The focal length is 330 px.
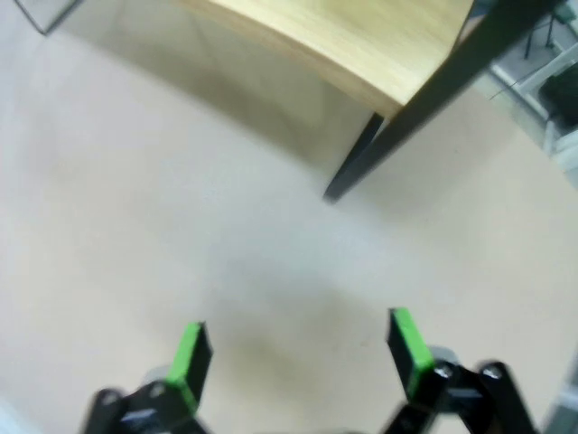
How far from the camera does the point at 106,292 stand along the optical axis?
9.97 inches

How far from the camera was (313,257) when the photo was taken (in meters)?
0.266

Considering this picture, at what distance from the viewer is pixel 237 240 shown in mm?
264

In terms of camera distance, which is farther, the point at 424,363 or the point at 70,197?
the point at 70,197

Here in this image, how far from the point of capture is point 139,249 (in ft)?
0.850

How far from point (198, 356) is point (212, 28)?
307 millimetres

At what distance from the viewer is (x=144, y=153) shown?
268 millimetres

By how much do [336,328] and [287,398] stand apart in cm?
7.5

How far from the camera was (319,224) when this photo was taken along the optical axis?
26.9 cm

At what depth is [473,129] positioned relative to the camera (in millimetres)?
289

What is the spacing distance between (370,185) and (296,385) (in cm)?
18.3

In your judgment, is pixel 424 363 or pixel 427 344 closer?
pixel 424 363

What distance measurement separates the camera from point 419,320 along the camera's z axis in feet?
0.864

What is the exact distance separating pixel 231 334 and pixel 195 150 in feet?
0.525

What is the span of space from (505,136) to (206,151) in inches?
12.16

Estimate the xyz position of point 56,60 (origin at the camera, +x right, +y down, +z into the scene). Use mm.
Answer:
(-272, -190, 274)

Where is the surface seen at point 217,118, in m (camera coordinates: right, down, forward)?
(-0.065, -0.093, 0.275)

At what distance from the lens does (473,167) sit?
283 mm

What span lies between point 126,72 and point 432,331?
0.385m

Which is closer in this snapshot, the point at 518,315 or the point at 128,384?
the point at 128,384

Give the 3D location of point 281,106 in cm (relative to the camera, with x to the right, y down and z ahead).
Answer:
(-0.8, -10.5, 27.9)
